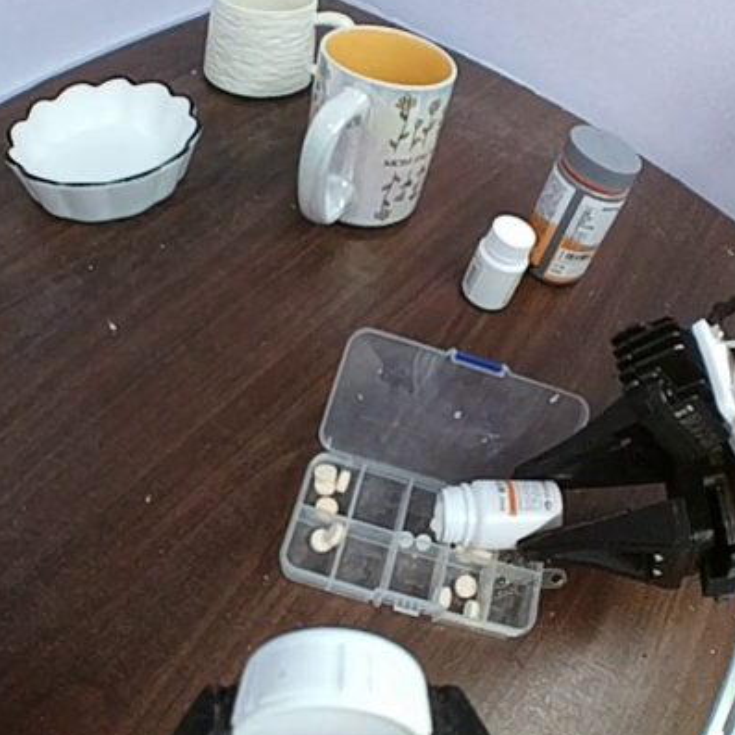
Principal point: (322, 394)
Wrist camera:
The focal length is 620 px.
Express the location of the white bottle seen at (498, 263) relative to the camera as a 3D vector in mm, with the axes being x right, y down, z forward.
(108, -81, 370)
